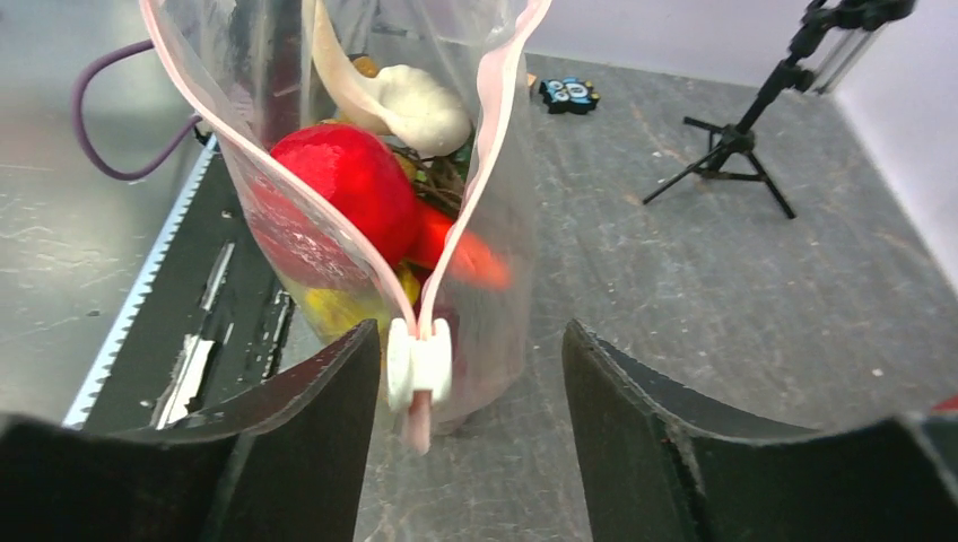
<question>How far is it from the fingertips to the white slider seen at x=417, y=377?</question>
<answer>Something like 3.0 centimeters.</answer>
